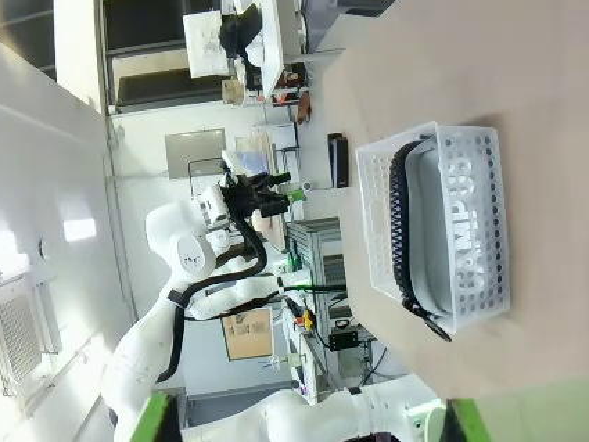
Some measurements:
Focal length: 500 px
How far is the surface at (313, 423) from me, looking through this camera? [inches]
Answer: About 37.5 in.
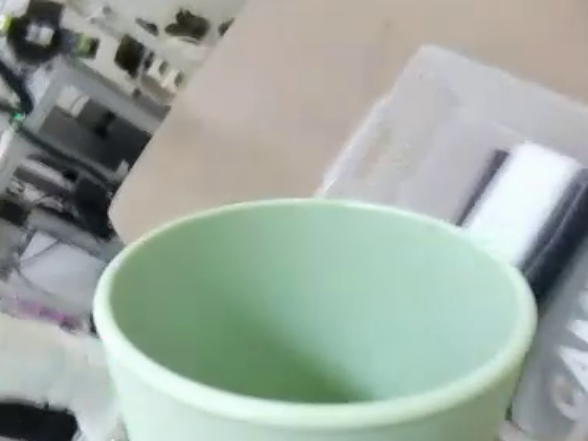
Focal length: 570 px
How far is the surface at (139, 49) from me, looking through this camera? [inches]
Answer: About 96.3 in.
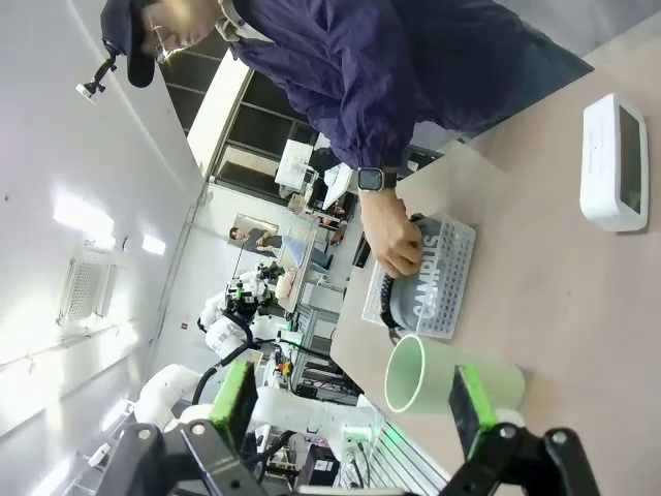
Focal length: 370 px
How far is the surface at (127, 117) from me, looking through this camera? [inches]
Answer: About 104.0 in.
